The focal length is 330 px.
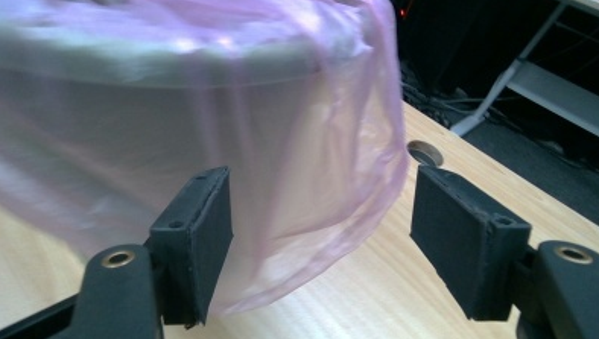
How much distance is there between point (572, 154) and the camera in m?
1.805

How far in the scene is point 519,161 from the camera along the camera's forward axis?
1687 millimetres

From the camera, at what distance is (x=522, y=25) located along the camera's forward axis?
157.2 centimetres

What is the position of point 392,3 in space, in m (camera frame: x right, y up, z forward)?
(0.528, 0.938, 1.857)

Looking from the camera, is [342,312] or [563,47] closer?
[342,312]

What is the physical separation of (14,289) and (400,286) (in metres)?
0.282

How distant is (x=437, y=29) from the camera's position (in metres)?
1.670

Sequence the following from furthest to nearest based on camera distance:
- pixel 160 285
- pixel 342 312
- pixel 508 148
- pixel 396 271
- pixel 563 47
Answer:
pixel 508 148, pixel 563 47, pixel 396 271, pixel 342 312, pixel 160 285

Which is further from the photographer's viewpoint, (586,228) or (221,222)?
(586,228)

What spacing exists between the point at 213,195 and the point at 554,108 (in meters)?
1.995

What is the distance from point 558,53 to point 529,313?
1971 mm

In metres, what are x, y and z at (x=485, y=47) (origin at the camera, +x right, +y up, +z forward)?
(0.933, 0.610, 1.650)

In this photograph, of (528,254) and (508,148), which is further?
(508,148)

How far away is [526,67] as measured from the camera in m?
1.617

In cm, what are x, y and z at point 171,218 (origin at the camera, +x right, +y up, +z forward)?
(-2.8, -1.1, 7.1)

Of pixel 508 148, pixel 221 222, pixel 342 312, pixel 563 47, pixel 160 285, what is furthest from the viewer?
pixel 508 148

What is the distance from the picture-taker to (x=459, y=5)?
149.9 cm

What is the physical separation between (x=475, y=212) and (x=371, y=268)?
9.02 inches

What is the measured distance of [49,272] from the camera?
226mm

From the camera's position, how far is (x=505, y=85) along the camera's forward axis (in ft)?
5.491

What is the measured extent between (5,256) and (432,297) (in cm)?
32.7

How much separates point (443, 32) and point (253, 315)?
174.0cm

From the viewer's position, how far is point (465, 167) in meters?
0.426
